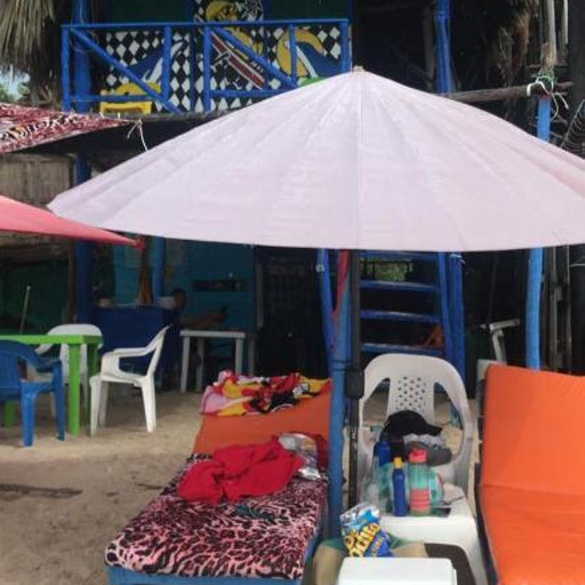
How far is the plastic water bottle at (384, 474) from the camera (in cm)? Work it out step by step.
Opposite edges: (382, 437), (388, 512)
Physical size: about 29.1 cm
Size in the image = sqrt((388 - 382)^2 + (512 - 437)^2) = 75 px
Focal length: about 890 px
Depth = focal length * physical size / size in the image = 890 * 29.1 / 75 = 345.3 cm
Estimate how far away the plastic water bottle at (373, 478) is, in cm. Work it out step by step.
Opposite edges: (373, 449), (373, 504)
Physical size: about 21.9 cm
Size in the image = 504 - 449 = 55 px
Depth = focal length * physical size / size in the image = 890 * 21.9 / 55 = 354.4 cm
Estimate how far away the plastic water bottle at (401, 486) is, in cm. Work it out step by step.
Opposite edges: (399, 456), (401, 517)
Physical size: about 22.5 cm
Size in the image = sqrt((401 - 399)^2 + (517 - 456)^2) = 61 px
Depth = focal length * physical size / size in the image = 890 * 22.5 / 61 = 328.3 cm
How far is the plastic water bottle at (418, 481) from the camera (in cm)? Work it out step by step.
Opposite edges: (418, 448), (420, 515)
Physical size: about 24.9 cm
Size in the image = sqrt((420 - 418)^2 + (515 - 448)^2) = 67 px
Depth = focal length * physical size / size in the image = 890 * 24.9 / 67 = 330.8 cm
